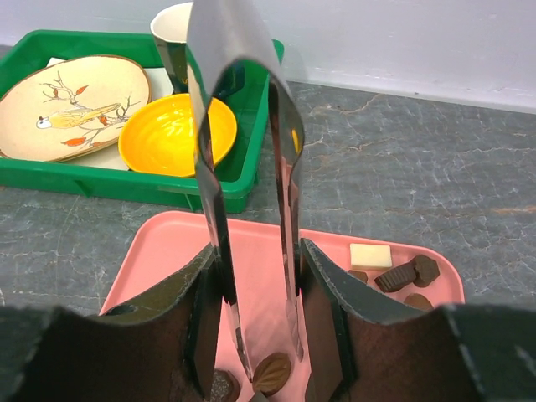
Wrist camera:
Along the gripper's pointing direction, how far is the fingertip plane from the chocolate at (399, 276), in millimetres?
51 mm
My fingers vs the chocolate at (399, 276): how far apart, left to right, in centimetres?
right by 11.6 cm
